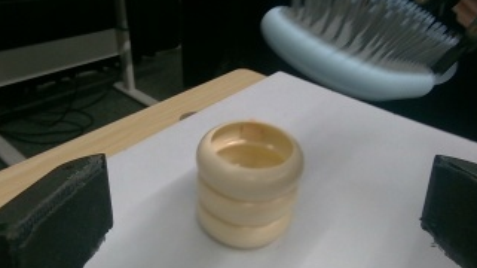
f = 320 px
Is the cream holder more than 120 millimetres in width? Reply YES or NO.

NO

